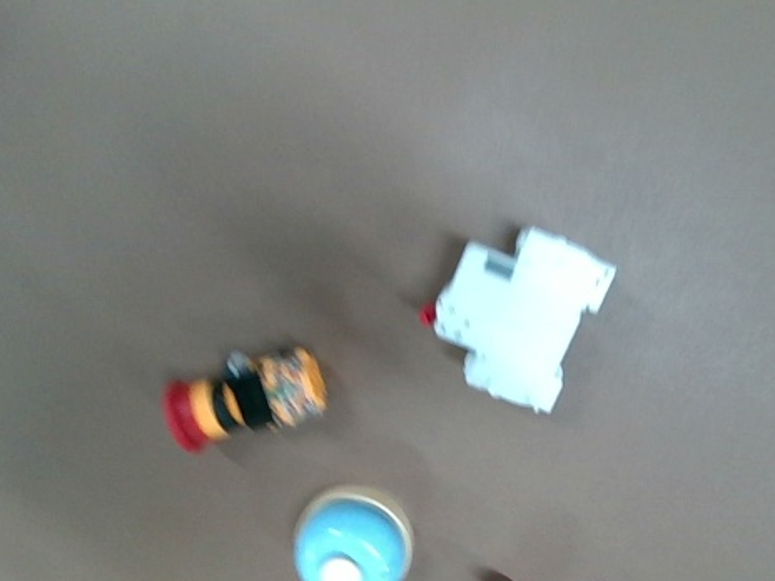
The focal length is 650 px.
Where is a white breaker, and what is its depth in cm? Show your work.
Pixel: (513, 309)
Endpoints: (478, 387), (551, 234)
Size in the image = √((551 - 478)² + (387 - 234)²) = 170 px
True size ≈ 7.8 cm
Distance from the camera = focal length · true size / size in the image = 650 · 7.8 / 170 = 29.8 cm
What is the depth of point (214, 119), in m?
0.321
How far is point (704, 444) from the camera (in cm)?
33.8
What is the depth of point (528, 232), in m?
0.290
